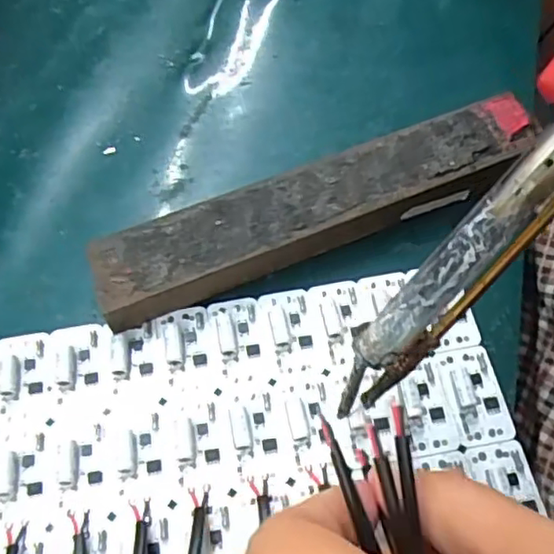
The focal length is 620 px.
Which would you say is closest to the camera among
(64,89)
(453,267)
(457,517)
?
(457,517)

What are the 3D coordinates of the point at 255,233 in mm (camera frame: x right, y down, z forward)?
(-8, -16, 233)

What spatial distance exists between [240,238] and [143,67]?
0.12 metres

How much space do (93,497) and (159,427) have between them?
3.0cm

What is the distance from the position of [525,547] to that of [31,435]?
0.16 m

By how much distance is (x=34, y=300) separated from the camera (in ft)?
0.80

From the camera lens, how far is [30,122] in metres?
0.29

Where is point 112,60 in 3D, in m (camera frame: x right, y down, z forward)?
(-0.081, -0.106, 0.302)

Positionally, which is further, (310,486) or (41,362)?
(41,362)

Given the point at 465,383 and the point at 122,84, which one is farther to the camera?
the point at 122,84

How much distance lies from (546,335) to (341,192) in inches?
5.13

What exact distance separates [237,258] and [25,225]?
9.7 centimetres

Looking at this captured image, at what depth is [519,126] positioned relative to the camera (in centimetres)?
25.5

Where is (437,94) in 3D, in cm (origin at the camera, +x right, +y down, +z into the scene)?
(7.6, -8.6, 29.2)

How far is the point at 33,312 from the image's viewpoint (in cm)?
23.9

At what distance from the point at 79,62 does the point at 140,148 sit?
65 mm

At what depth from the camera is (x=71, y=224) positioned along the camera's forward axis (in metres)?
0.26

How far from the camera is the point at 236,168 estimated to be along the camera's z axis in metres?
0.27

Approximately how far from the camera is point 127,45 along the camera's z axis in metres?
0.31

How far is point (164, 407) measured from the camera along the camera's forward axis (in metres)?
0.22

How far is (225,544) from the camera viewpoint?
7.81 inches

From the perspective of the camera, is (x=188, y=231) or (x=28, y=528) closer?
(x=28, y=528)

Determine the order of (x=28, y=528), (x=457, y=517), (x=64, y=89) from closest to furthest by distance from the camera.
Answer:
(x=457, y=517) < (x=28, y=528) < (x=64, y=89)
